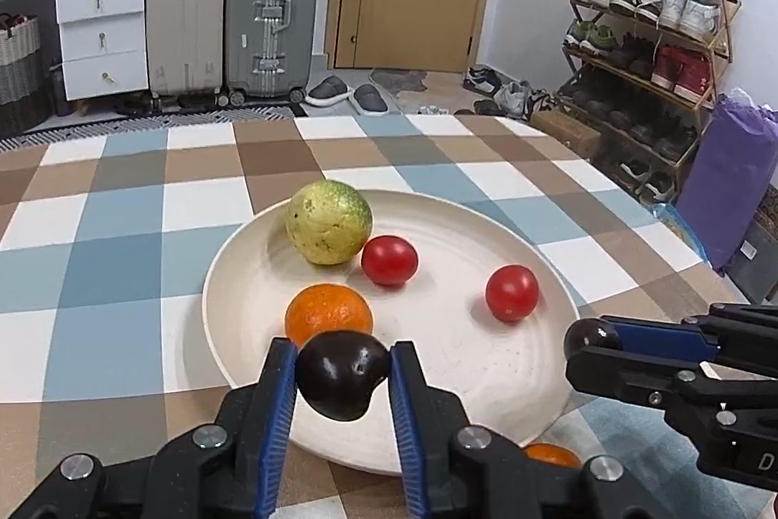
- In terms of the image's left and right, which way does the orange at pixel (320, 308) go to reach the cream plate at pixel (507, 379)?
1. right 2. left
- 1. right
- Pretend the robot grabs the green fruit at pixel (328, 214) and brings it to the cream plate at pixel (507, 379). Does the gripper carry it left or right in the frame?
1. right 2. left
- 1. right
- The red tomato at pixel (388, 256) is fixed in place; which horizontal direction should the cream plate at pixel (507, 379) be shifted to reach it?
1. right 2. left
- 2. left
- If the green fruit at pixel (328, 214) were slid to the cream plate at pixel (507, 379), which way would it move in the image, down or up?
1. up 2. down
- 2. down
- With the gripper fingers opening to 3 cm, is the green fruit at pixel (328, 214) too wide to fit between them?
1. No 2. Yes
- 2. Yes
- Looking at the gripper camera image, is the red tomato at pixel (388, 256) wider than 2 cm?
1. Yes 2. No
- 1. Yes
- Compared to the green fruit at pixel (328, 214), is the orange at pixel (320, 308) down or up on screen?
1. up 2. down
- 2. down
